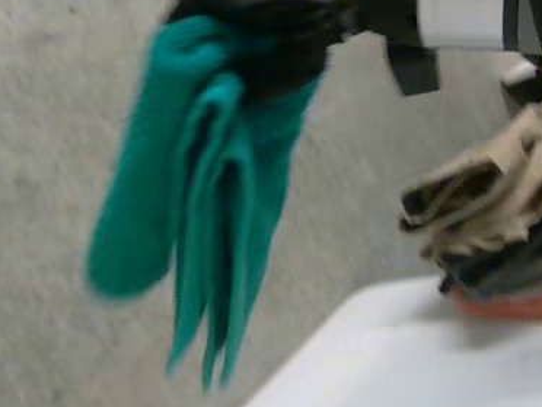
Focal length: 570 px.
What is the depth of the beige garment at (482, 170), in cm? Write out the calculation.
Real size ≈ 6.2 cm
Edge pixels: (468, 150), (501, 197)
Size in the image = sqrt((501 - 468)^2 + (197 - 150)^2) = 57 px
Depth = focal length * real size / size in the image = 570 * 6.2 / 57 = 62.0 cm
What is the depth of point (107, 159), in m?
0.758
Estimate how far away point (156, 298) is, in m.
0.748
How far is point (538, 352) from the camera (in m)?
0.592
